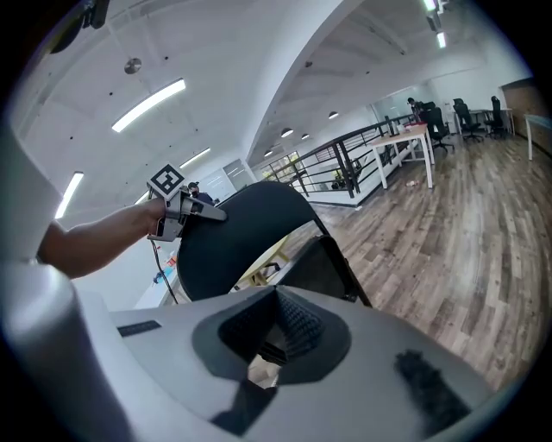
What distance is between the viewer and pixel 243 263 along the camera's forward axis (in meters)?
0.322

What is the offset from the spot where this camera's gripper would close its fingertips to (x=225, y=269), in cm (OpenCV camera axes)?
(-12.9, 6.7, 20.0)

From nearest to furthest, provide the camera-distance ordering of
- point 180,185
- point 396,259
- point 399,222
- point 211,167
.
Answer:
point 180,185
point 396,259
point 399,222
point 211,167

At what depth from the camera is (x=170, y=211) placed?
0.213 meters

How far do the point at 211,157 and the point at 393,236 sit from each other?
237.53 inches

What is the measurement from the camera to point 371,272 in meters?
0.854

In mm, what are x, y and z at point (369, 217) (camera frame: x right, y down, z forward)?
(1111, -68, 1402)

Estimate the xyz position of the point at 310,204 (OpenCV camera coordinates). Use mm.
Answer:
(695, -401, 2752)

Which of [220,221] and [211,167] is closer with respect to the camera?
[220,221]

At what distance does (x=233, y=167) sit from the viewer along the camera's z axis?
5.101 meters

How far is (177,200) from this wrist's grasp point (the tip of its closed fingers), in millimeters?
246

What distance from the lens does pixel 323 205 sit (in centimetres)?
237.4

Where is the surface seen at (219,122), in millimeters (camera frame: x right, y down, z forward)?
(-2082, -3524, 3643)

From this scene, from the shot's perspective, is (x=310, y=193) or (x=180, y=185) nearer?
(x=180, y=185)

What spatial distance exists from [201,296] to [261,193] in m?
0.323

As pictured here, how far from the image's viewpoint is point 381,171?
62.88 inches

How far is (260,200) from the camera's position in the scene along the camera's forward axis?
0.353 metres

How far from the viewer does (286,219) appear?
35.4 centimetres

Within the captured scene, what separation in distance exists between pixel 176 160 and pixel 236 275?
6.173 meters

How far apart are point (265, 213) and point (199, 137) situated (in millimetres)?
5566

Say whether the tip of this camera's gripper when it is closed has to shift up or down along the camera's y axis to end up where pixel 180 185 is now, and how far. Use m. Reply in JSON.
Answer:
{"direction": "up", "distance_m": 0.129}

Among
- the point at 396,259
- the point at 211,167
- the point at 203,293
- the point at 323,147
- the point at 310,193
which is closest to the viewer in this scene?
the point at 203,293

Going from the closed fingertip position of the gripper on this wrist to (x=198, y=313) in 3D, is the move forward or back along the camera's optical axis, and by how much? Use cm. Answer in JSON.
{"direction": "back", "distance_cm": 4.7}

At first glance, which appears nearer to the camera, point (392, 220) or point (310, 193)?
point (392, 220)

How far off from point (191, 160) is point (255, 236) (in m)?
4.899

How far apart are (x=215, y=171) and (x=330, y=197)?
15.601 ft

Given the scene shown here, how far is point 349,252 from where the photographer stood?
114.7 cm
